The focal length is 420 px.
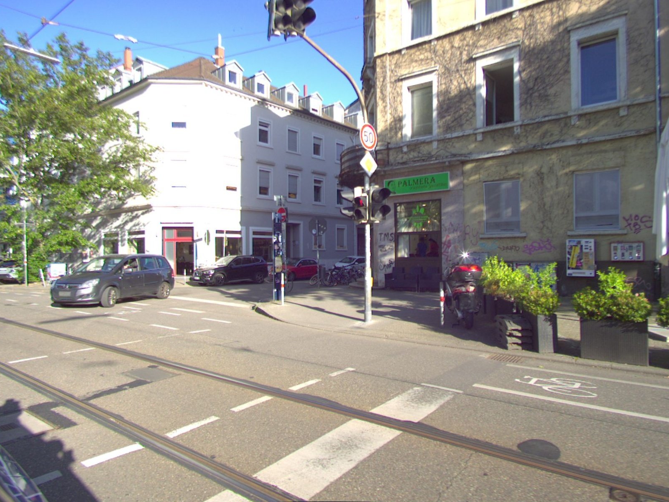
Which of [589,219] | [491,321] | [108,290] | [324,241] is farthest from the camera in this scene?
[324,241]

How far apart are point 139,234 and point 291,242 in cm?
1196

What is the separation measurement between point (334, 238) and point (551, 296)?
2820cm

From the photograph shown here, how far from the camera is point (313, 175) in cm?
3290

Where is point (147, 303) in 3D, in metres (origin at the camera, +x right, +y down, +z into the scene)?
(-6.24, 1.72, 13.89)

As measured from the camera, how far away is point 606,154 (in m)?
11.6

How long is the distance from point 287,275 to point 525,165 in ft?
53.9

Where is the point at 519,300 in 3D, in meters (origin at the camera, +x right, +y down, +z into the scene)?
(3.41, 0.90, 7.73)

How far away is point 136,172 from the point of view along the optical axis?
27085 mm

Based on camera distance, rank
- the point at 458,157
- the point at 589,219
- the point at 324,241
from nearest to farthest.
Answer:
1. the point at 589,219
2. the point at 458,157
3. the point at 324,241

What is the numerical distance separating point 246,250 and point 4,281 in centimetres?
1443

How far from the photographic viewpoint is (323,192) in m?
33.7

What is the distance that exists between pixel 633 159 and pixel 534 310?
24.1 ft

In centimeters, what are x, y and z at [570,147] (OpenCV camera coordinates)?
(682, -292, 1211)

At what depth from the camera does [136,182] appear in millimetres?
22457

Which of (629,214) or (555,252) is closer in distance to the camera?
(629,214)

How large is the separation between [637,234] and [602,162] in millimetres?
2084

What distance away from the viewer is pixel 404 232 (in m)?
15.1

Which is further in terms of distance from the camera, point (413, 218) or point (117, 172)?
point (117, 172)

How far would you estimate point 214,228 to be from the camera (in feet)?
86.8

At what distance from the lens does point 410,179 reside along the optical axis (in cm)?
1481

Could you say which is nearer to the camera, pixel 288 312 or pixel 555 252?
pixel 288 312

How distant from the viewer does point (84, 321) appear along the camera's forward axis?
9.77m
